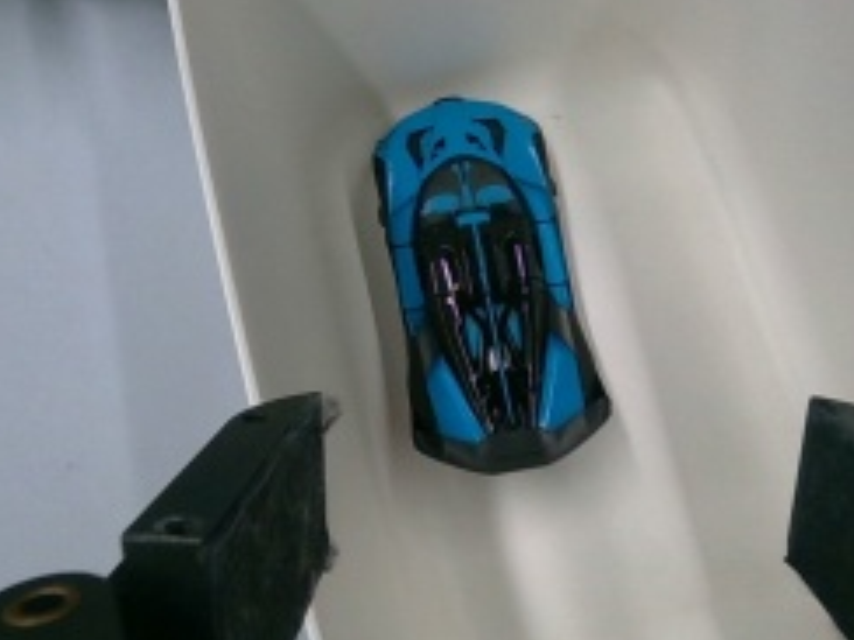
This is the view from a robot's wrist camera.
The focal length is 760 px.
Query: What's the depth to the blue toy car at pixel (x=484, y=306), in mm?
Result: The distance from the camera to the blue toy car at pixel (x=484, y=306) is 267 mm.
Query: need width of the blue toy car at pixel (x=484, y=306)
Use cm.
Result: To grasp the blue toy car at pixel (x=484, y=306), the gripper must open about 6 cm.
